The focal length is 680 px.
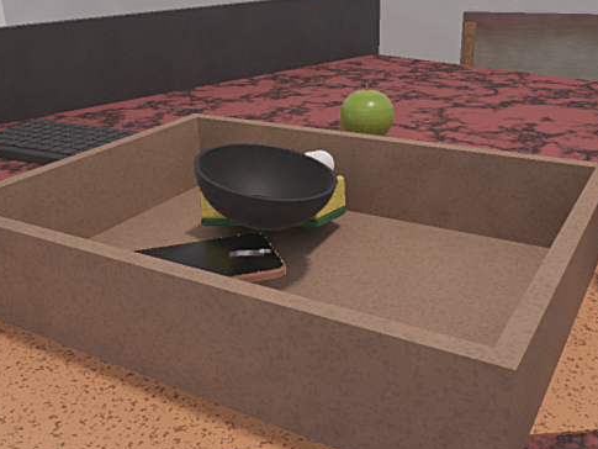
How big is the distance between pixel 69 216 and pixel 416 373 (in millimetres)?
364

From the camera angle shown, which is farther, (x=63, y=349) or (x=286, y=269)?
(x=286, y=269)

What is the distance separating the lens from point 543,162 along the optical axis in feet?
1.73

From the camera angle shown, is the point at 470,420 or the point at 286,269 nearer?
the point at 470,420

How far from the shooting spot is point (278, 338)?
33.5cm

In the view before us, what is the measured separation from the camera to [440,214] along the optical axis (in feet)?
1.92

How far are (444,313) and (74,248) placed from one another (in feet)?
0.80

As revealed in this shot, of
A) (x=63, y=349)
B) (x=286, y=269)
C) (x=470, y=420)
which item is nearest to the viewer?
(x=470, y=420)

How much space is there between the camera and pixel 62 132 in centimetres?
87.6

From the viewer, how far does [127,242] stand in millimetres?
576

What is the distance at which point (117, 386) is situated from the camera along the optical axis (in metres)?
0.39

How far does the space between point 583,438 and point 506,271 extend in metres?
0.18

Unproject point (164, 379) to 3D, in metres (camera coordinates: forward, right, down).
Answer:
(0.393, -0.079, 0.091)

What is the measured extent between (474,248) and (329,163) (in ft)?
0.45

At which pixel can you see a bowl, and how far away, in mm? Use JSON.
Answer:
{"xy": [264, 180], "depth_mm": 536}

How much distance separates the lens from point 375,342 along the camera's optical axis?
0.31 meters

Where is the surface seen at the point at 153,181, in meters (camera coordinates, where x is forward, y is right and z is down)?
(0.645, -0.140, -0.041)

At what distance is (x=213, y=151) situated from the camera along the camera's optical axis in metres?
0.51
